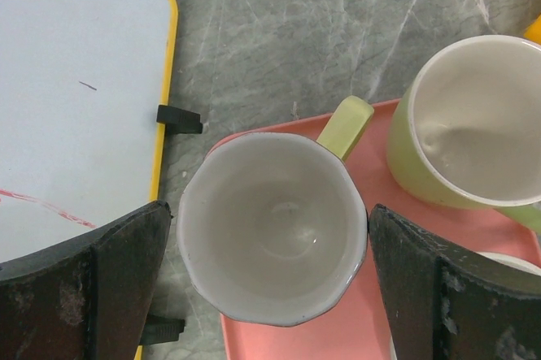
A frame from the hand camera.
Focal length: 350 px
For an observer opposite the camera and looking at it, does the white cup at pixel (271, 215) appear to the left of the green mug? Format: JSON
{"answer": "no"}
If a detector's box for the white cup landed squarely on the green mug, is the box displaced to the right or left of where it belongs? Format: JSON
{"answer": "right"}
